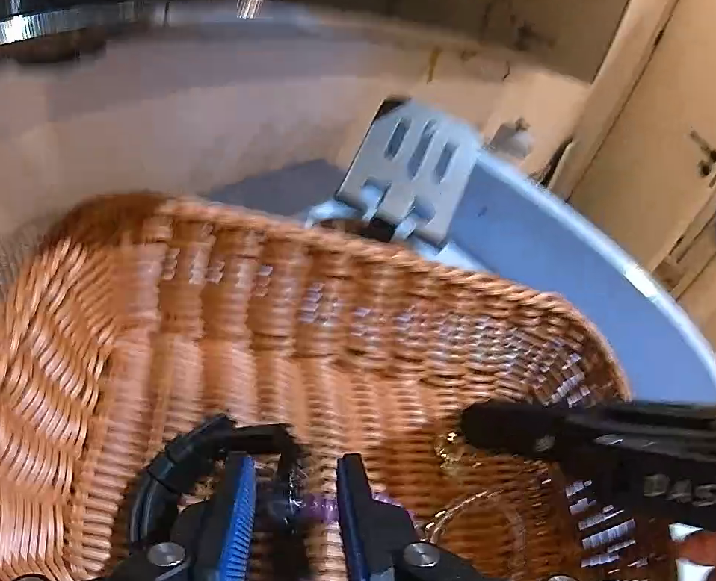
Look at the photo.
The distance from the camera to the brown wicker basket located at (235,314) is 22 centimetres.
Of the metal phone stand located at (410,172) and the black wristwatch located at (197,456), the lower depth value goes to the black wristwatch.
The estimated depth of the point at (349,140) from the camera is 44 centimetres.
The nearer to the camera, of the point at (522,232) and the point at (360,104), is the point at (522,232).
Between the point at (644,197) and the point at (557,415), the greater distance from the camera belongs to the point at (644,197).
